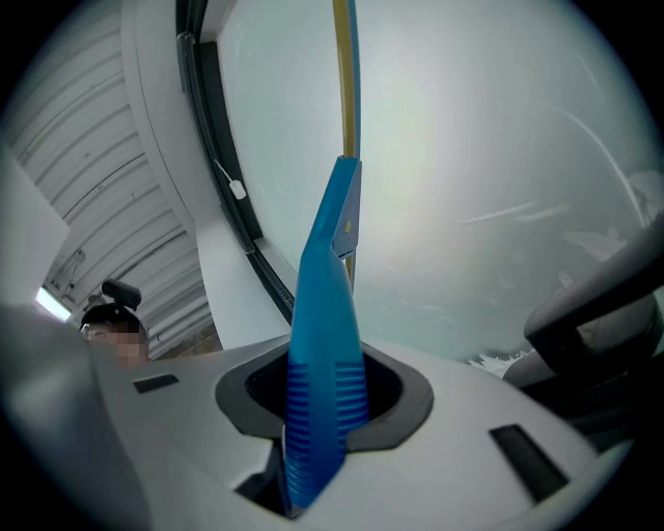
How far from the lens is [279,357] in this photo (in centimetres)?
6.8

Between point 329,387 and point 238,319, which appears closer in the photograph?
point 329,387

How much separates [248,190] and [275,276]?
317mm

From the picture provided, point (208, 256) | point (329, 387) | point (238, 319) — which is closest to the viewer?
point (329, 387)

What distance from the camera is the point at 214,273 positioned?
2.159ft

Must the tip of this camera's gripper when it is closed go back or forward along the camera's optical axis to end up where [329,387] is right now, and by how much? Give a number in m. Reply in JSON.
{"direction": "back", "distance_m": 0.048}

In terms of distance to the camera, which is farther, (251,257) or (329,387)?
(251,257)

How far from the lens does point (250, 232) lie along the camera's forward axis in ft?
1.876

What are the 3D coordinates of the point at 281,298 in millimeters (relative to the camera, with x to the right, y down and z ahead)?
(-170, 123, 521)

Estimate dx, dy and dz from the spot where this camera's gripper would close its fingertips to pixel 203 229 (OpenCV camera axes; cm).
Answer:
(-86.4, -27.8, 78.9)

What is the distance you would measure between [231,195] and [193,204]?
87.1 cm

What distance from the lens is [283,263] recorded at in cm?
58.7

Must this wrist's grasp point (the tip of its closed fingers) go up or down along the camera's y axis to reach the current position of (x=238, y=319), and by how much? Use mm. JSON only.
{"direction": "down", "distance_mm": 161}

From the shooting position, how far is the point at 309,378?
61 mm

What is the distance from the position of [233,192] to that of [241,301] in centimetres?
40.8

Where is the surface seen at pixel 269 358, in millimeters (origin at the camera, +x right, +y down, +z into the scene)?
(-29, 45, 65)

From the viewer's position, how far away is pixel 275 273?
576 millimetres

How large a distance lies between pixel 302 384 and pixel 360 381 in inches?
1.05

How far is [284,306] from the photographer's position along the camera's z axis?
0.509 meters

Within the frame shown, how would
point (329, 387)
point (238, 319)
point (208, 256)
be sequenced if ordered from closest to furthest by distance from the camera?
point (329, 387) → point (238, 319) → point (208, 256)

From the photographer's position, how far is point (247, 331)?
0.493 m

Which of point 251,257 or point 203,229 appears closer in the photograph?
point 251,257

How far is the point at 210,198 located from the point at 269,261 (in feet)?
2.877

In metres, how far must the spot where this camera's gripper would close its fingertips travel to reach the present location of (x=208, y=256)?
0.914

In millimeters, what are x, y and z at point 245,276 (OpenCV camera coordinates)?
(-384, 62, 654)

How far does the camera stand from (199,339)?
1.388 m

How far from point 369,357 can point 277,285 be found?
518 millimetres
